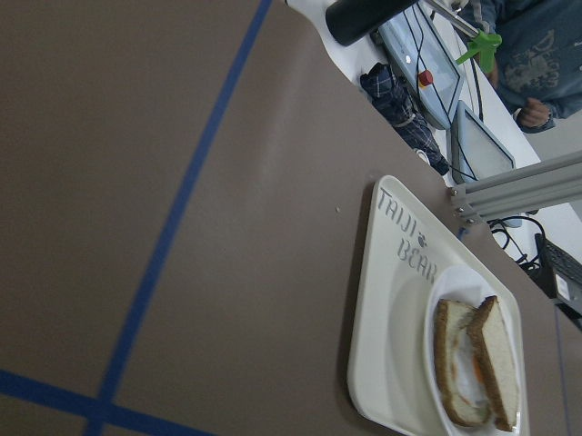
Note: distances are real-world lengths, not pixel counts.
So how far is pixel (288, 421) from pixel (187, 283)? 135 millimeters
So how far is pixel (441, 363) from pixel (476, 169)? 568 millimeters
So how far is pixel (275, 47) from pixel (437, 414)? 430 millimeters
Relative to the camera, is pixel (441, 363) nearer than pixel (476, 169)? yes
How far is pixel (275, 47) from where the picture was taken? 418 millimeters
